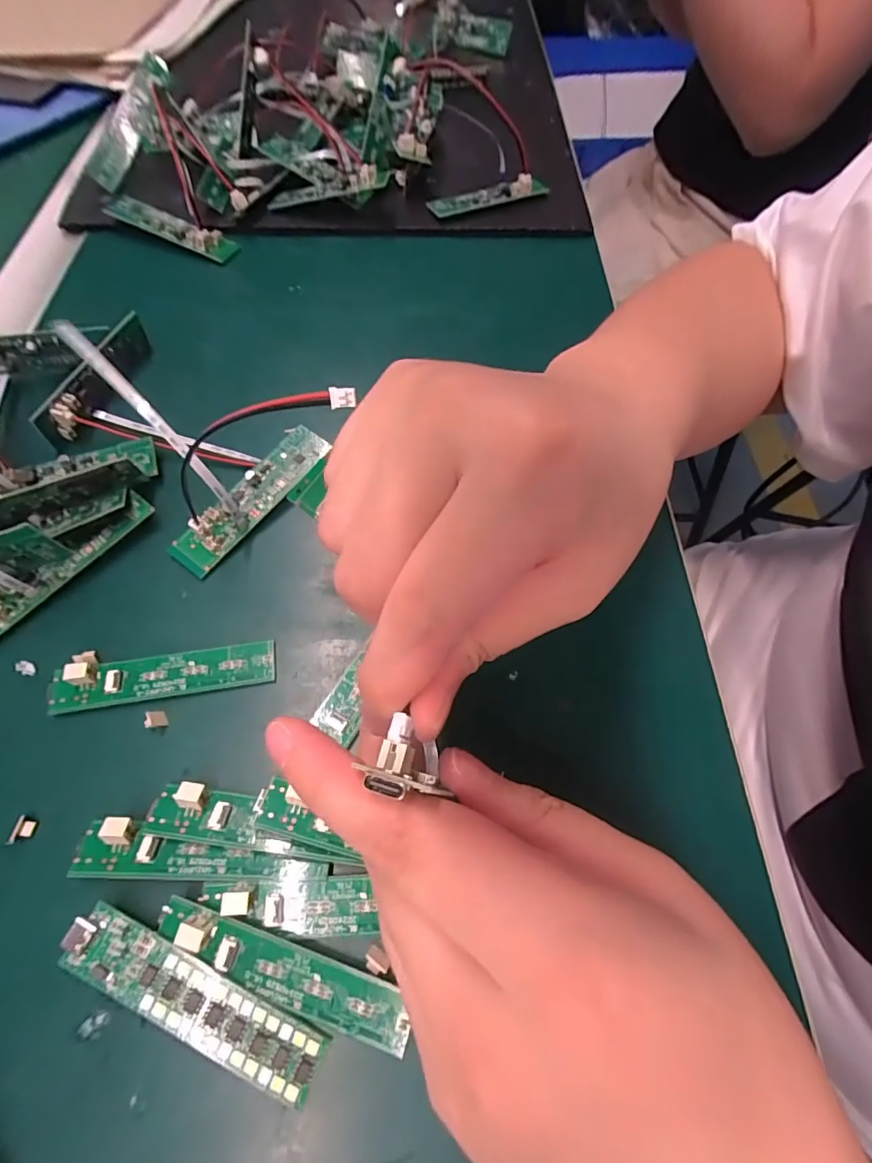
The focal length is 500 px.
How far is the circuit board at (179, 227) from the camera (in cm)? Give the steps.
Opposite edges: (107, 199), (235, 254)
Physical size ≈ 9.3 cm
Size in the image = √((235 - 107)² + (254 - 199)²) = 139 px
Distance = focal length × physical size / size in the image = 500 × 9.3 / 139 = 33.5 cm
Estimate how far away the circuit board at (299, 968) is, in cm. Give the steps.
Opposite edges: (157, 922), (410, 1030)
Physical size ≈ 8.4 cm
Size in the image = √((410 - 157)² + (1030 - 922)²) = 275 px
Distance = focal length × physical size / size in the image = 500 × 8.4 / 275 = 15.3 cm
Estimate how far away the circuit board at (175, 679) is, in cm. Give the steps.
Opposite edges: (48, 687), (275, 653)
Physical size ≈ 9.0 cm
Size in the image = √((275 - 48)² + (687 - 653)²) = 230 px
Distance = focal length × physical size / size in the image = 500 × 9.0 / 230 = 19.6 cm
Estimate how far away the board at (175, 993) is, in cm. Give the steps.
Opposite edges: (70, 927), (312, 1076)
Physical size ≈ 8.5 cm
Size in the image = √((312 - 70)² + (1076 - 927)²) = 284 px
Distance = focal length × physical size / size in the image = 500 × 8.5 / 284 = 15.0 cm
